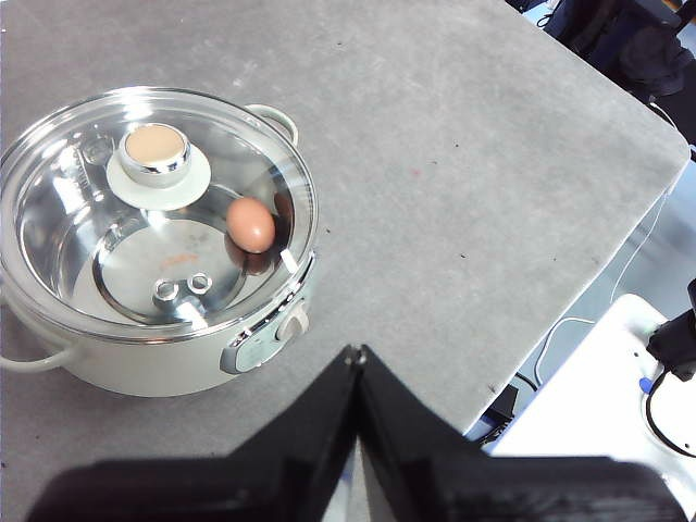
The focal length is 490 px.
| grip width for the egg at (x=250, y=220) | 44 mm |
